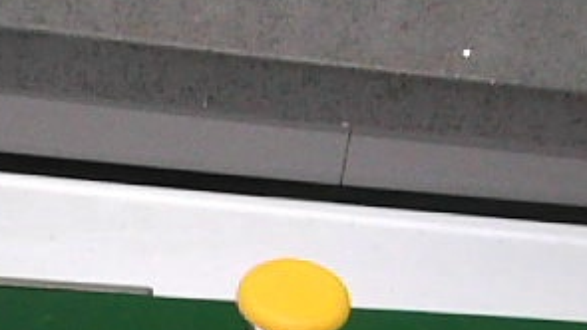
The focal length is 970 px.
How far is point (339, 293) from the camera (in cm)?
33.0
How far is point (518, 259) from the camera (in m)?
0.60
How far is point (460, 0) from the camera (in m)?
0.56
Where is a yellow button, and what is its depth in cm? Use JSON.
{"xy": [295, 301], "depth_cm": 32.4}
